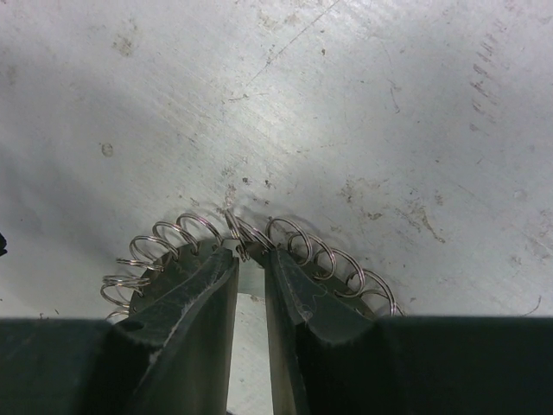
Query: I'd like the distance from the camera to the spot at pixel x=416, y=60. Give it in cm. Answer in JSON.
Result: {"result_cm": 12}
Query: So how far away from us is the spot at pixel x=292, y=329 in this picture in cm? Answer in JSON.
Result: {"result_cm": 8}
Query: So which is further, the spot at pixel x=467, y=137 or the spot at pixel x=90, y=102? Answer in JSON.
Result: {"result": "spot at pixel x=90, y=102"}
Query: If you measured straight from the spot at pixel x=467, y=137 to the spot at pixel x=90, y=102 with a ruler, what would you get in cm? Answer in JSON.
Result: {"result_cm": 15}
